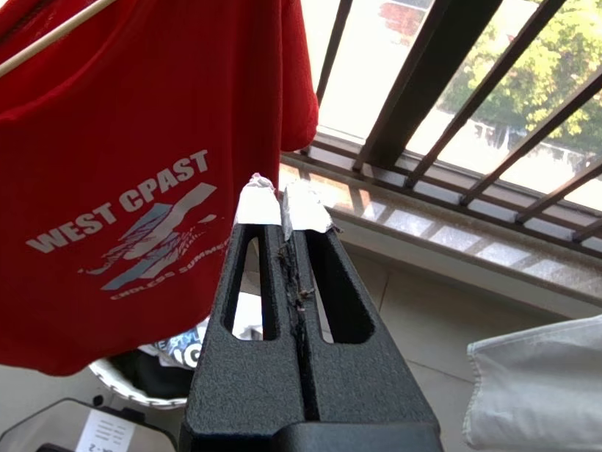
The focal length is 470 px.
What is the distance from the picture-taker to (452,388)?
126.1 centimetres

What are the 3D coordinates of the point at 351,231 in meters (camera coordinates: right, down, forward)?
(0.114, 0.012, 1.152)

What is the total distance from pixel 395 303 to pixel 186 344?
633mm

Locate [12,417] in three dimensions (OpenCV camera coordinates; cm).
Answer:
(-75.4, 50.3, 115.3)

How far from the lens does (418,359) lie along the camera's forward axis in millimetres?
1275

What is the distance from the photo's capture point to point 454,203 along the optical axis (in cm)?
109.5

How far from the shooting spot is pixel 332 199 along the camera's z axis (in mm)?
1110

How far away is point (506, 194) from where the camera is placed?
3.639ft

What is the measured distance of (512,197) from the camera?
1.110 metres

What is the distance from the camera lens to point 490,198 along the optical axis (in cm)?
110.4

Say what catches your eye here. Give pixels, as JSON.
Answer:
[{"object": "laundry basket", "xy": [127, 384]}]

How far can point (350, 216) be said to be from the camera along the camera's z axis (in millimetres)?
1107
